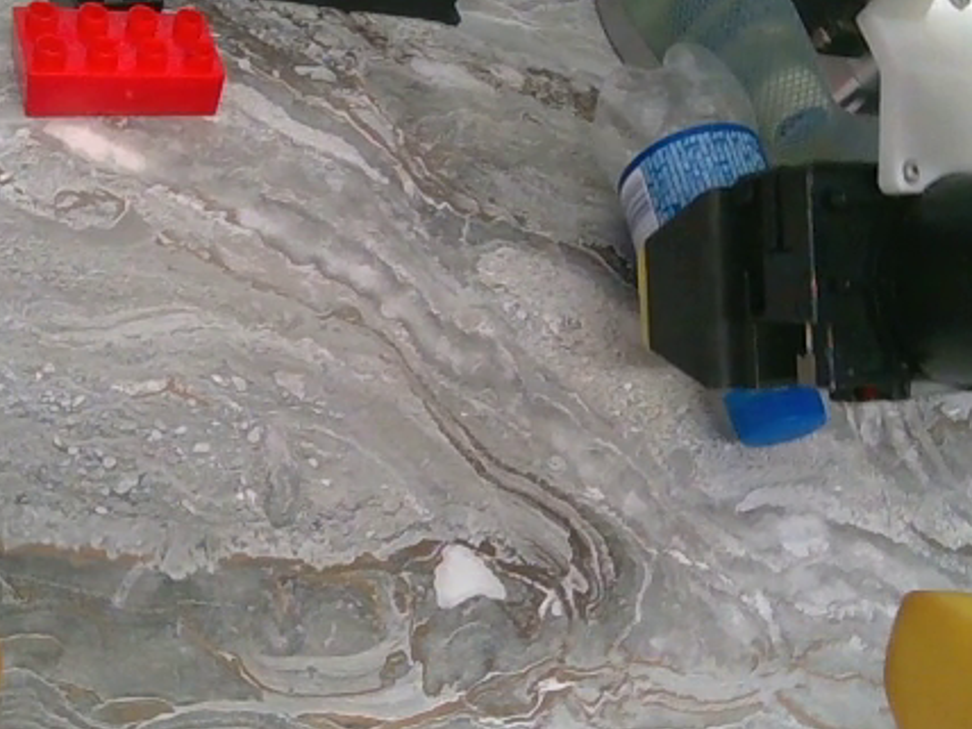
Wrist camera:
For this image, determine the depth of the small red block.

about 0.288 metres

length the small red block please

about 0.065 metres

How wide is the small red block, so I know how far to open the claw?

about 0.037 metres

